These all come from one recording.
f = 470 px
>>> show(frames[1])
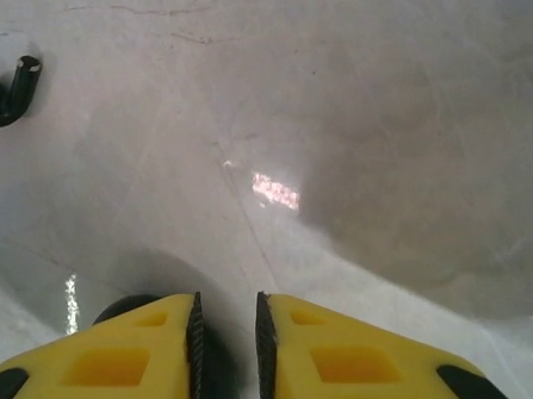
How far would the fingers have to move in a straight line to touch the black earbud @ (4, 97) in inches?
Approximately 3.9 inches.

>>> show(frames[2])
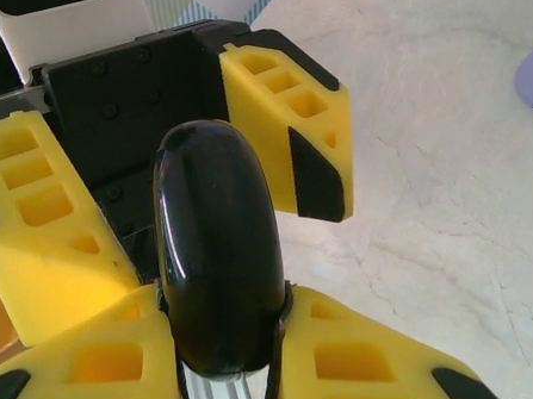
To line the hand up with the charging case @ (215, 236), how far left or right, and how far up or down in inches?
Left: 0.1 inches and up: 1.1 inches.

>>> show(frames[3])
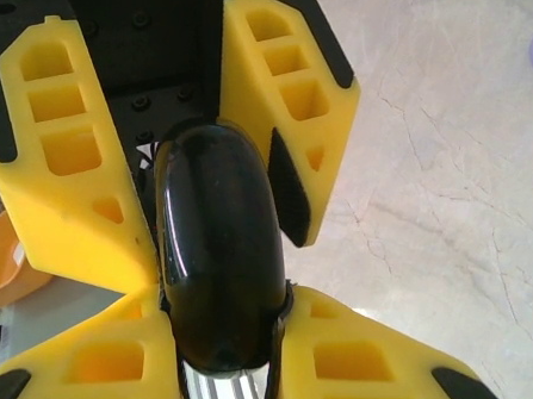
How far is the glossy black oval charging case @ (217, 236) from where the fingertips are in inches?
Approximately 1.1 inches.

